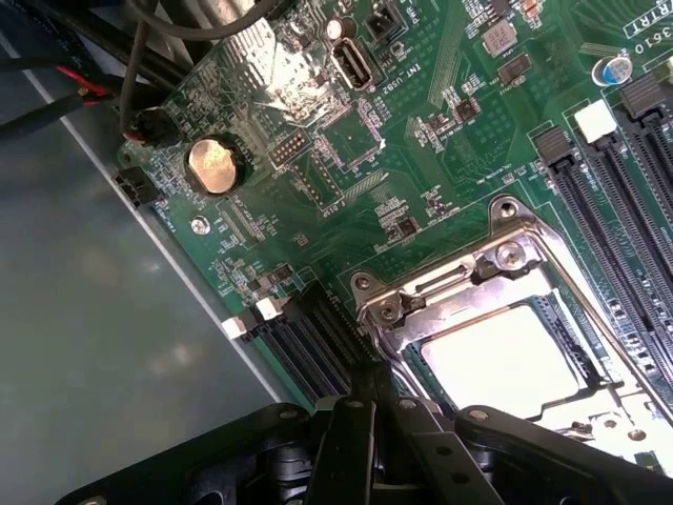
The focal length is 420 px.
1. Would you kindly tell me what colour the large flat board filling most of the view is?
The large flat board is green.
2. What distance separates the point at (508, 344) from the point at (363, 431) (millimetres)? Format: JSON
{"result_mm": 68}
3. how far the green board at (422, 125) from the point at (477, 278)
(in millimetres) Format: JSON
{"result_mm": 52}
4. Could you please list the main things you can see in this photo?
There is a computer motherboard with a CPU socket, memory slots and a coin battery, along with some cables, a metal panel and a black gripper.
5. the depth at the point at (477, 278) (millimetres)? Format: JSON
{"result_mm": 135}
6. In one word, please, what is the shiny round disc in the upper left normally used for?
Power
